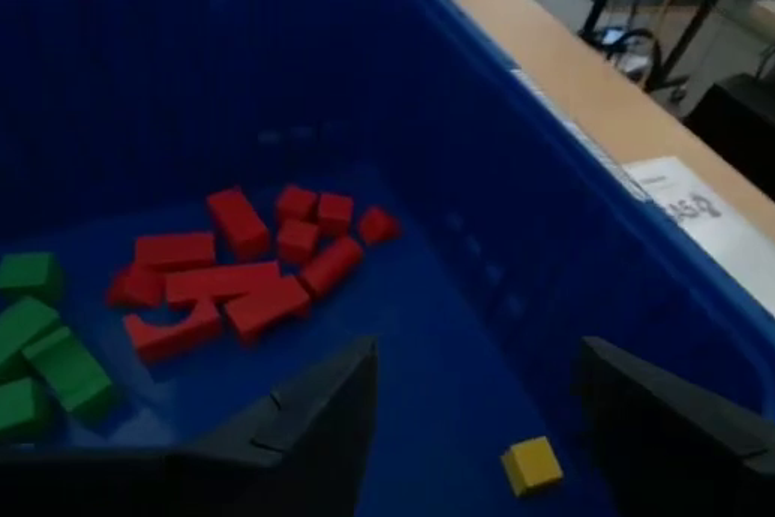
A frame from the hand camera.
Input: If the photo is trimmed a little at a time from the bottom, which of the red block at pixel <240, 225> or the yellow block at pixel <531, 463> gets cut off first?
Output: The yellow block
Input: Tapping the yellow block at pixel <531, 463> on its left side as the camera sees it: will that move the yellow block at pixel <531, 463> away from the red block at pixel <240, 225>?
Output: Yes
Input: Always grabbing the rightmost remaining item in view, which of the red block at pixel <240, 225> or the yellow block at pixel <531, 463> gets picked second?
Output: The red block
